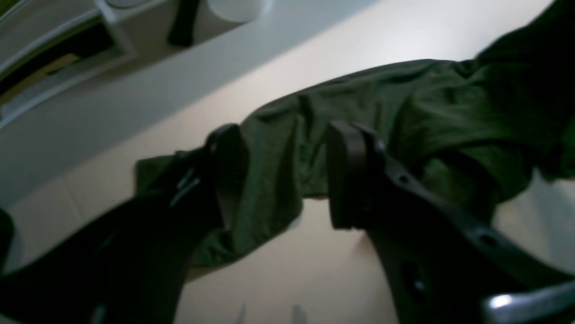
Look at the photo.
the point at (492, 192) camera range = 9in.
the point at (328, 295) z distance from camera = 9in.
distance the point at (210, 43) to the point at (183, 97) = 3in.
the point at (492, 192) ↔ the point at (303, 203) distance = 7in.
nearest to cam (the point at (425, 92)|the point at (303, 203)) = The point at (303, 203).
